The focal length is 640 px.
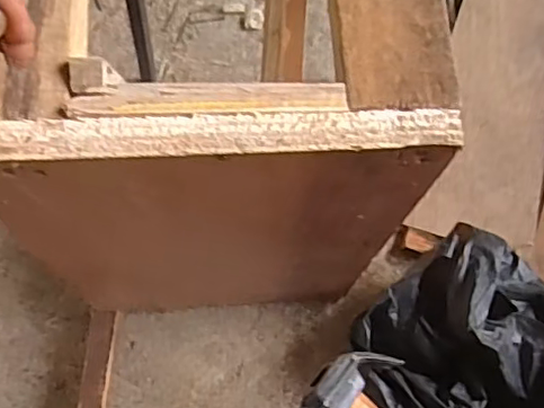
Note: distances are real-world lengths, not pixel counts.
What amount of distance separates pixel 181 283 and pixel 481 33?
1.367 feet

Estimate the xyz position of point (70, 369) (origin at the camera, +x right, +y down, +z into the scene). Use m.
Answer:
(-0.182, 0.152, 0.581)

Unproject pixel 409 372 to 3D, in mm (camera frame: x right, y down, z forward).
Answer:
(115, 141, 513)

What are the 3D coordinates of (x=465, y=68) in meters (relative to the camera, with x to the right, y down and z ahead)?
(0.201, -0.138, 0.658)

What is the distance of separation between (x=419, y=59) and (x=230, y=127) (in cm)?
9.3

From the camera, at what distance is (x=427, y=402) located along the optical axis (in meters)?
0.495

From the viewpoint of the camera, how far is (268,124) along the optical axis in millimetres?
282

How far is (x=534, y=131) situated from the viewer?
2.043ft

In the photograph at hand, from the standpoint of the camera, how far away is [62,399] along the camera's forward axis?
0.572 meters

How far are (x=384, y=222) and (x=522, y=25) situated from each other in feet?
1.313

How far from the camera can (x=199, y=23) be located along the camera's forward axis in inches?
27.77

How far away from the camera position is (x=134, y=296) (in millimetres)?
522

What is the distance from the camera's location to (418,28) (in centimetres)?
30.1

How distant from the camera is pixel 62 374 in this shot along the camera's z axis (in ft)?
1.901

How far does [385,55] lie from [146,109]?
110mm

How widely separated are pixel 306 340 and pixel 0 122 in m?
0.367

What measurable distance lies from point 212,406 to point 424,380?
190 mm

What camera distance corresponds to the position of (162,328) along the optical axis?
1.928 feet
